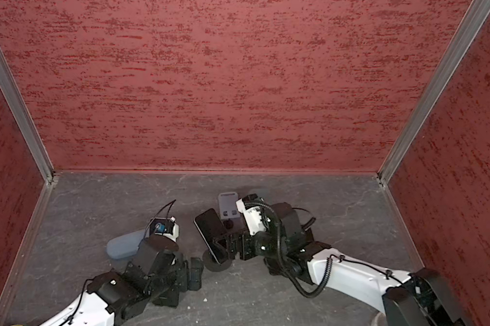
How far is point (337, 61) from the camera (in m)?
0.943
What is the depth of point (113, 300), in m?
0.551
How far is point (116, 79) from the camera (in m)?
0.987
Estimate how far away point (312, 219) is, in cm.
74.8
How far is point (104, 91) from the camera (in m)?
1.014
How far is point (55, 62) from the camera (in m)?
0.950
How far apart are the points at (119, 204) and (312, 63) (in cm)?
70.9
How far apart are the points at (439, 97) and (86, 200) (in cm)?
110.1
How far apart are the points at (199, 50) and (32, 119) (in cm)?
56.9
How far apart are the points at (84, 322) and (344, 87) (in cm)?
91.8
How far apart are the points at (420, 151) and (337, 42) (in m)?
0.454
